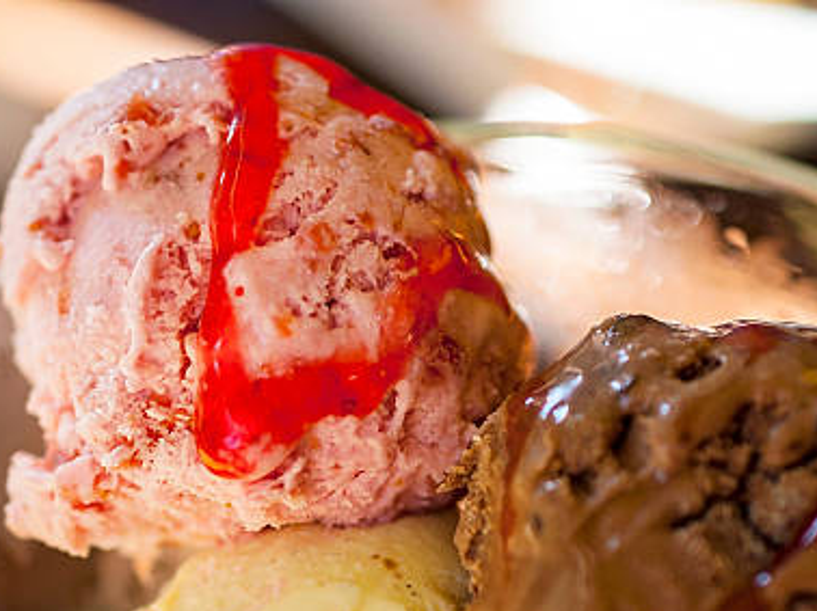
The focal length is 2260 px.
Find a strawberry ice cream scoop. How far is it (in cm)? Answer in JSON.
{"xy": [243, 305], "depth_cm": 23.9}
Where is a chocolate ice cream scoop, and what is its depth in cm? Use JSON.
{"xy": [712, 534], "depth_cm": 21.3}
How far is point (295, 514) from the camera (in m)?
0.25
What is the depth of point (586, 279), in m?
0.28
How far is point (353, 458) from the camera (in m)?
0.24
